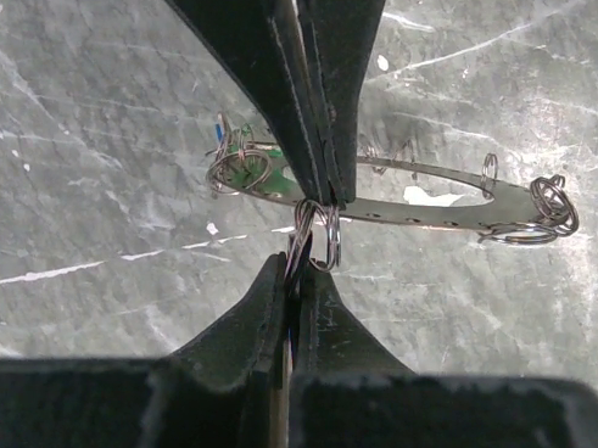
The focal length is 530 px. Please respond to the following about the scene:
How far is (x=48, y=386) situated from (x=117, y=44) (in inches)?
12.18

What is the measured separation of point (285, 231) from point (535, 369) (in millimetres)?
182

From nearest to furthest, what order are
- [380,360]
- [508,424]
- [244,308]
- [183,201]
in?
1. [508,424]
2. [380,360]
3. [244,308]
4. [183,201]

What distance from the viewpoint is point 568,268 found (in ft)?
1.020

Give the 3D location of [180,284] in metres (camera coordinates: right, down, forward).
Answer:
(-0.075, 0.038, 0.342)

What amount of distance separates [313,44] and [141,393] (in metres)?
0.071

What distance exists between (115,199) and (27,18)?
0.116 m

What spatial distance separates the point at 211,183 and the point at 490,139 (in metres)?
0.167

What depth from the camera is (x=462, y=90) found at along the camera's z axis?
0.957 ft

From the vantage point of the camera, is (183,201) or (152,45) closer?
(152,45)

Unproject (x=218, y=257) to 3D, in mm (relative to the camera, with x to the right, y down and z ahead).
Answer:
(-50, 21, 334)

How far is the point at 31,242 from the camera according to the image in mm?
347

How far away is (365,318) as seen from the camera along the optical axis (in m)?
0.334

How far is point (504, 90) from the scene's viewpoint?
11.38 inches

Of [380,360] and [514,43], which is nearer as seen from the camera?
[380,360]

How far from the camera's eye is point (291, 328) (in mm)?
104

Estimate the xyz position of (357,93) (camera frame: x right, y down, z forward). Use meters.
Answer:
(0.012, -0.026, 0.103)

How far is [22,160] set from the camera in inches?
13.10

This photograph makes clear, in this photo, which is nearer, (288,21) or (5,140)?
(288,21)

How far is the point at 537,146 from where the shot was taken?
0.295m

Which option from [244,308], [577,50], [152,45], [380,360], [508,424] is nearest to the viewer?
[508,424]

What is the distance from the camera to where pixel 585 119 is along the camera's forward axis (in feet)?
0.946

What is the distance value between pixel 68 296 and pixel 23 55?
6.03 inches
